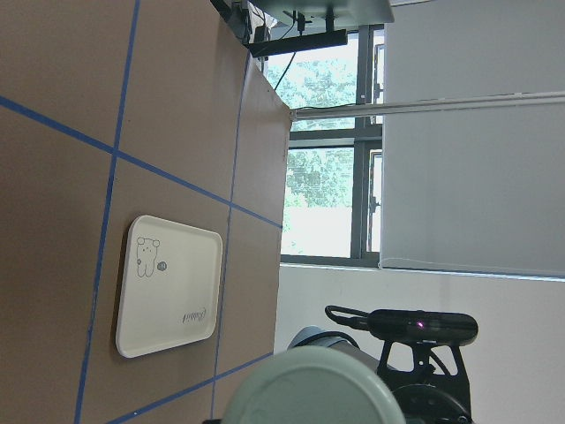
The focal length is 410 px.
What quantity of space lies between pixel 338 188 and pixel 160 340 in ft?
6.912

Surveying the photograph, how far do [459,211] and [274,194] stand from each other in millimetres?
1384

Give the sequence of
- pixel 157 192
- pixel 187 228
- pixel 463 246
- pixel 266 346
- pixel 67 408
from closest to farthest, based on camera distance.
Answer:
pixel 67 408 → pixel 157 192 → pixel 187 228 → pixel 266 346 → pixel 463 246

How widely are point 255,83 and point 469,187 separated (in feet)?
5.191

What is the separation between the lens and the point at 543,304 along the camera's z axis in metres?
1.949

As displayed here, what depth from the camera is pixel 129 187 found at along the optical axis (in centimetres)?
63.6

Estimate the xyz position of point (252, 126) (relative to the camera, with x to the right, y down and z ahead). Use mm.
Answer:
(-80, -230, 1082)

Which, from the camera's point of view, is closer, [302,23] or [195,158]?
[195,158]

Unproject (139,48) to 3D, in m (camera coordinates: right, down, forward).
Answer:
(-0.226, -0.263, 0.650)

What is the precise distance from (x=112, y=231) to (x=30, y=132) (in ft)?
0.602

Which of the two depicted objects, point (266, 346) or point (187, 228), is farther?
point (266, 346)

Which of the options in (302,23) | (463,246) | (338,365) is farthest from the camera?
(463,246)

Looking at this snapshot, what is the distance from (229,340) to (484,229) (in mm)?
1706

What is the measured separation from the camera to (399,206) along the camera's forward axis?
235.5 cm

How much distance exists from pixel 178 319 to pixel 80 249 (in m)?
0.280

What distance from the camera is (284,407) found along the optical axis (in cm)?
14.9

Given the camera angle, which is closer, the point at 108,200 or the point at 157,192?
the point at 108,200

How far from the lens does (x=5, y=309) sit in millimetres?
449

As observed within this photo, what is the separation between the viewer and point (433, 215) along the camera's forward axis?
7.483 ft

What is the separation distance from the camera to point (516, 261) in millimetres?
2103

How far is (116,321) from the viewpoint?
2.021ft

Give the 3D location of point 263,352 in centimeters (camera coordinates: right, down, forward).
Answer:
(-5.6, 40.9, 120.5)

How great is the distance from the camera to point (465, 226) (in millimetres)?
2211
